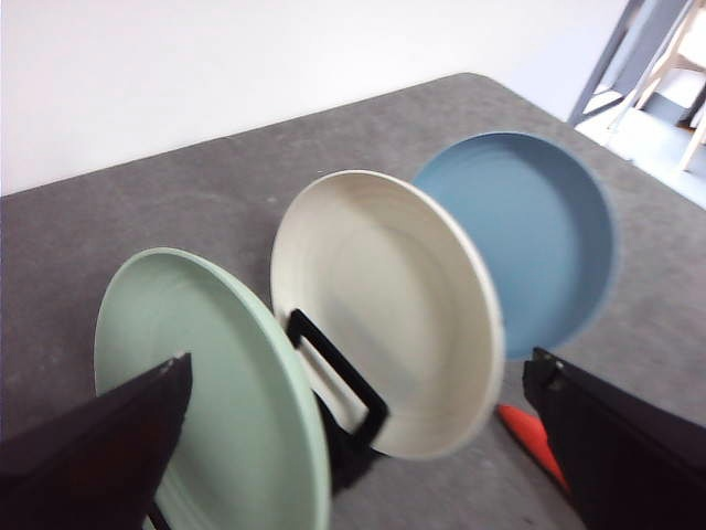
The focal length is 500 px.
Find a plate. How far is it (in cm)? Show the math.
Pixel: (371, 258)
Edges: (306, 189), (482, 425)
Size in the image = sqrt((482 - 306)^2 + (425 - 189)^2) = 294 px
Physical size: about 19.7 cm
Depth = focal length * physical size / size in the image = 500 * 19.7 / 294 = 33.5 cm
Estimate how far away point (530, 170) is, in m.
0.440
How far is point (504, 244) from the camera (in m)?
0.456
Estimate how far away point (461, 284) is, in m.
0.292
